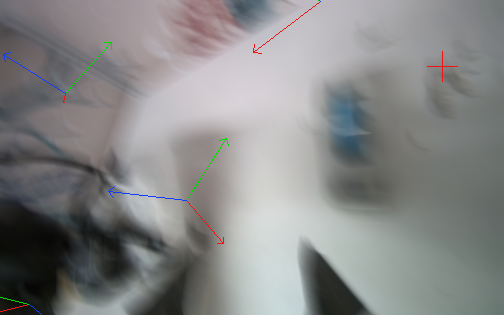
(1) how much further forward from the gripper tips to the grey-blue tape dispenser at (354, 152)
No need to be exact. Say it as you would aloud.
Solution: Eight centimetres.
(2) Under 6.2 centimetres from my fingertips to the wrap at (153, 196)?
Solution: No.
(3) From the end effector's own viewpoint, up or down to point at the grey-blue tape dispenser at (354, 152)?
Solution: Up.
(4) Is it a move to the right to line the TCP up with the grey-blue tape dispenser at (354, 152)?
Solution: Yes.
